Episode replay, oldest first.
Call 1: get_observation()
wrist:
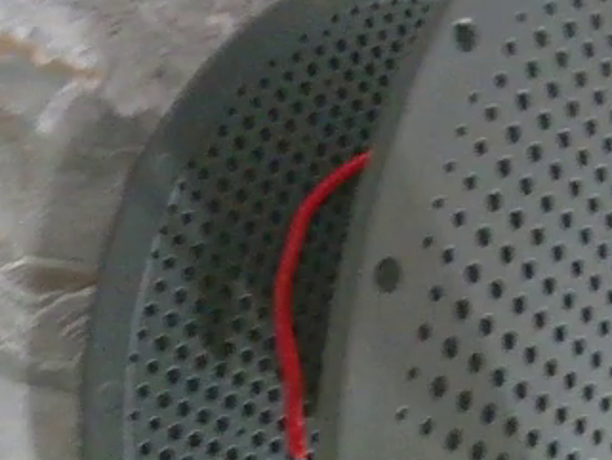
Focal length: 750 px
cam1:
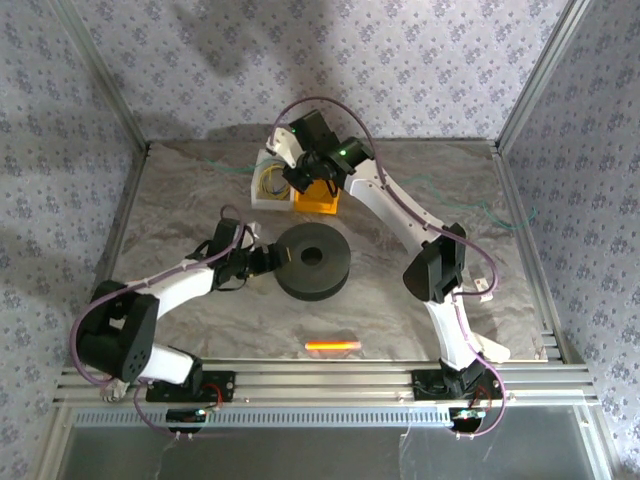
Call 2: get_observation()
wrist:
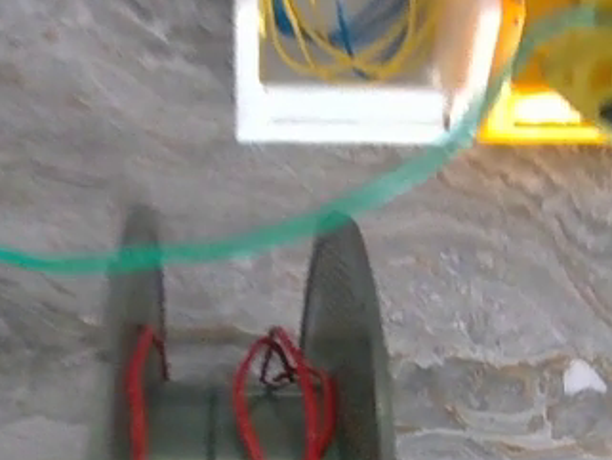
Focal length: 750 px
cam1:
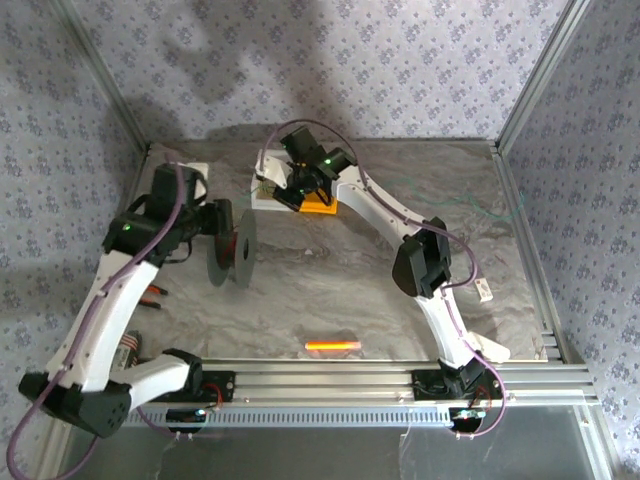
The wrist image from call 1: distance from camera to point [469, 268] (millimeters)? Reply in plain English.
88mm.
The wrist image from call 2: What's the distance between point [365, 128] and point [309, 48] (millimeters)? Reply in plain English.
About 57mm, straight-line.
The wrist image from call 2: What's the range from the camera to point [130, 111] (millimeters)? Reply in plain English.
Around 406mm.
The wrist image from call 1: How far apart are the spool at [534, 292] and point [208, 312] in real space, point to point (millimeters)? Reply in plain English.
Close to 64mm.
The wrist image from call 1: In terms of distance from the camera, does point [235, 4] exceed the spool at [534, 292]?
yes
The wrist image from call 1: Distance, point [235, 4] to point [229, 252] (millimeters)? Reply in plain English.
That's roughly 50mm.
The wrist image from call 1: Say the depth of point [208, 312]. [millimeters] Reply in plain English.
Looks like 138mm.
